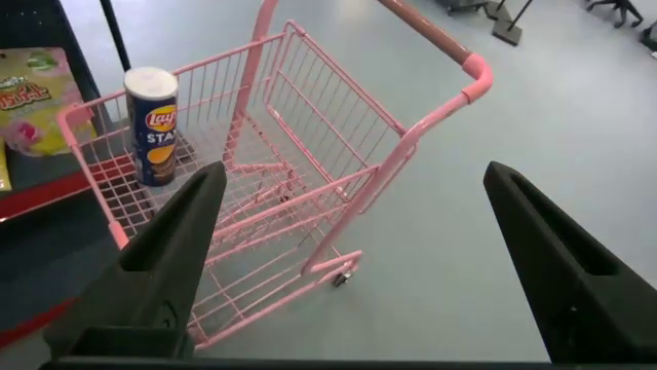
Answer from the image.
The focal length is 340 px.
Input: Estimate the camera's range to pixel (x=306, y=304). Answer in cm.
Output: ~111.8 centimetres
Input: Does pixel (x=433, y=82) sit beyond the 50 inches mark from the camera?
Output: Yes
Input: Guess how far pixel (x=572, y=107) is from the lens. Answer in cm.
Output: ~222.3 centimetres
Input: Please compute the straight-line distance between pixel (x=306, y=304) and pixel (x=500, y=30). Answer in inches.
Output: ~103.0 inches
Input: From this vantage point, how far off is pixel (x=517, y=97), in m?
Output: ~2.143 metres
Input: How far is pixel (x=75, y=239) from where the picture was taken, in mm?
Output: ~955 millimetres
